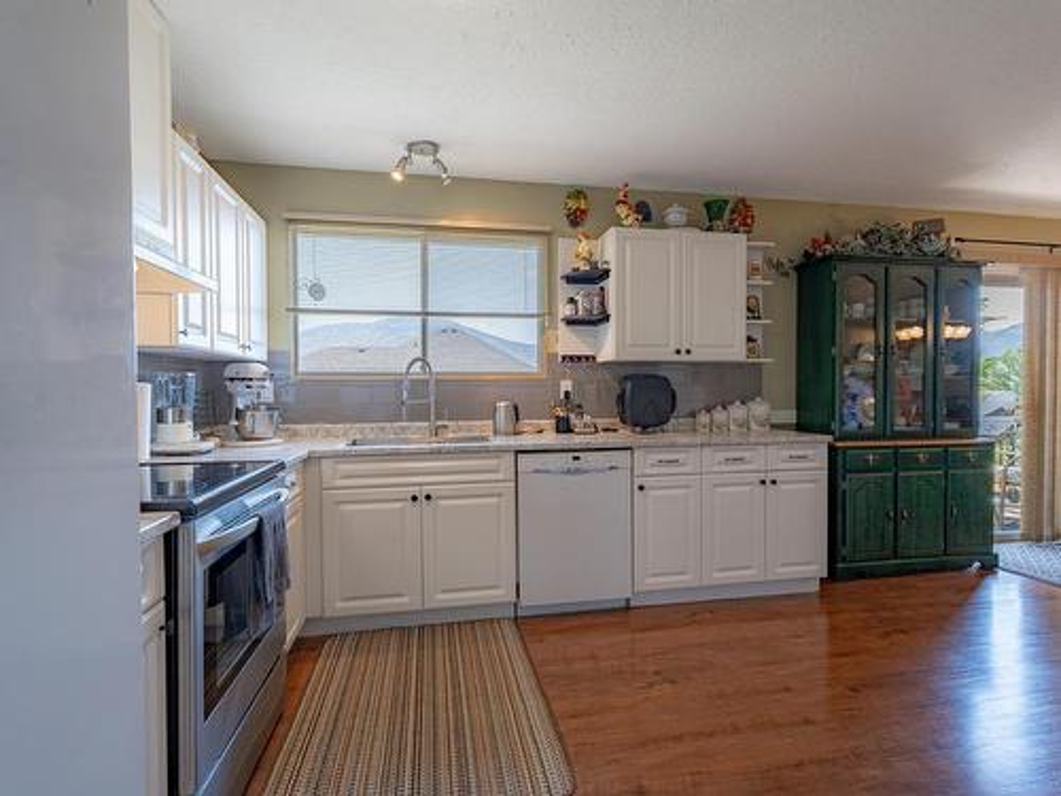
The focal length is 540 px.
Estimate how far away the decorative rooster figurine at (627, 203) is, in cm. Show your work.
Edge pixels: (620, 186), (636, 226)
Physical span ≈ 26.5 cm
Span in pixels = sqrt((636 - 620)^2 + (226 - 186)^2) = 43 px
Depth = focal length * physical span / span in pixels = 540 * 26.5 / 43 = 332.8 cm
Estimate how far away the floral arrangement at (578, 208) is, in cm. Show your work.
Edge pixels: (576, 187), (576, 229)
Physical span ≈ 26.3 cm
Span in pixels = 229 - 187 = 42 px
Depth = focal length * physical span / span in pixels = 540 * 26.3 / 42 = 338.1 cm
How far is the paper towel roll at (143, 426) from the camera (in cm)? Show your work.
Edge pixels: (143, 382), (144, 461)
Physical span ≈ 29.4 cm
Span in pixels = sqrt((144 - 143)^2 + (461 - 382)^2) = 79 px
Depth = focal length * physical span / span in pixels = 540 * 29.4 / 79 = 201.0 cm
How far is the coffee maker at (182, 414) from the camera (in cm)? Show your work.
Edge pixels: (182, 372), (182, 455)
Physical span ≈ 35.7 cm
Span in pixels = 455 - 372 = 83 px
Depth = focal length * physical span / span in pixels = 540 * 35.7 / 83 = 232.3 cm
